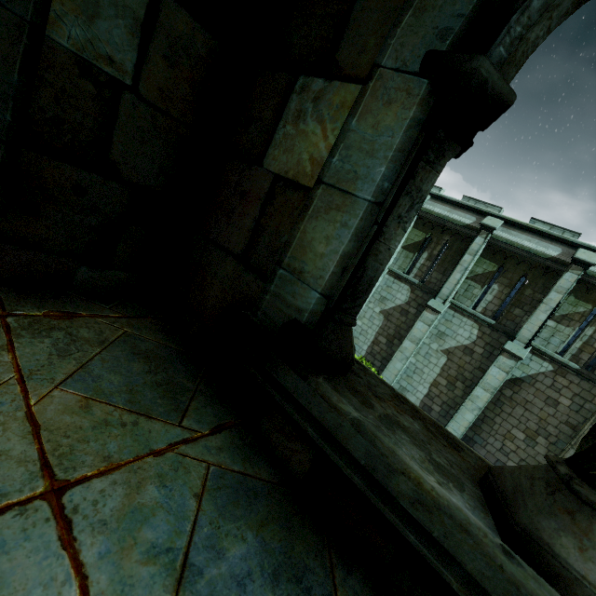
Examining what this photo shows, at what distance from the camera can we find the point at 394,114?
1045mm

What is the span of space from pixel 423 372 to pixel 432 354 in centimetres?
107

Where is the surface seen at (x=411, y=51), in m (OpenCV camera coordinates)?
(0.39, -0.85, 1.03)

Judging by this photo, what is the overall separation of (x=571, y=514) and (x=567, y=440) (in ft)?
52.8

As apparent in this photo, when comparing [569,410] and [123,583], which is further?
[569,410]

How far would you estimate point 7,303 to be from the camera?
1.32 m

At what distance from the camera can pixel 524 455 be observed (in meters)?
12.7

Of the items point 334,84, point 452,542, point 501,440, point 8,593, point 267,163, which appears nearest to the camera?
point 8,593

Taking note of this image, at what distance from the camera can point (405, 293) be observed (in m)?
16.3

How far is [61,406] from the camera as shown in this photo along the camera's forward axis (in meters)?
1.01

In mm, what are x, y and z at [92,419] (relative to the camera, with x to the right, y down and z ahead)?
(-699, 414, 1015)

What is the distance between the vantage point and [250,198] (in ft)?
4.76

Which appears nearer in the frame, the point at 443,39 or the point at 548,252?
the point at 443,39

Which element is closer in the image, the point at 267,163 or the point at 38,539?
the point at 38,539

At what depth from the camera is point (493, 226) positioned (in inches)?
536

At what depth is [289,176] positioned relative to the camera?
132 centimetres

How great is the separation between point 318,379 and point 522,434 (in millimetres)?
16115

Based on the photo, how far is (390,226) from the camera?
1100 millimetres

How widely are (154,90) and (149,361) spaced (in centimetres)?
129

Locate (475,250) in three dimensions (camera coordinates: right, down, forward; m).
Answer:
(8.49, -2.30, 14.27)

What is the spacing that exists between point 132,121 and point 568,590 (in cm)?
220

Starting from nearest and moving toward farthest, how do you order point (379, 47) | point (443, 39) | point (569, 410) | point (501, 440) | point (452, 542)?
point (452, 542) < point (443, 39) < point (379, 47) < point (569, 410) < point (501, 440)

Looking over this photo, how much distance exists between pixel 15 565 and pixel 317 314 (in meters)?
1.00
